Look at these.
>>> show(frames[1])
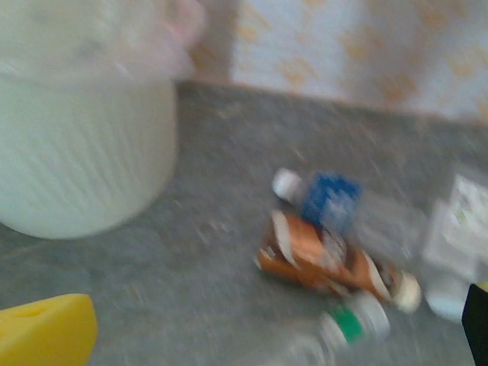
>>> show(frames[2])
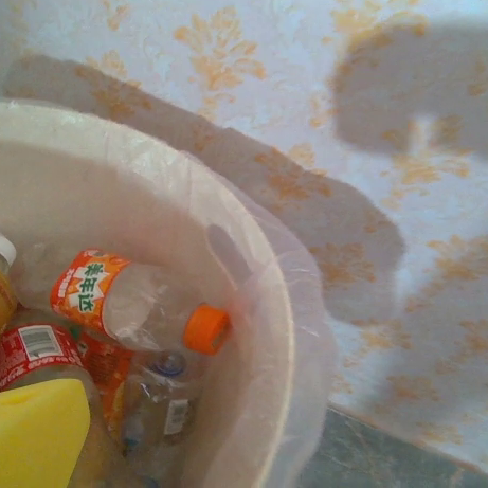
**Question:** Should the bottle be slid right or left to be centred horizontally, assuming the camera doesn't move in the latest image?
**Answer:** right

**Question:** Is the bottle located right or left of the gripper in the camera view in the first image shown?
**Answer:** right

